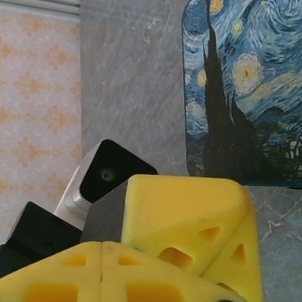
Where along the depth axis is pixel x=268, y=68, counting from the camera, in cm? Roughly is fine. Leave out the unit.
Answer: 19
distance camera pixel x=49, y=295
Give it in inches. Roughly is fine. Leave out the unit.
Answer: 3
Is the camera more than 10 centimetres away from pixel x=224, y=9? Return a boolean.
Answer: true
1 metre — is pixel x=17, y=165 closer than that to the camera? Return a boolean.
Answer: true
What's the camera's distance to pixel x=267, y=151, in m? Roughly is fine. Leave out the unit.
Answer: 0.19
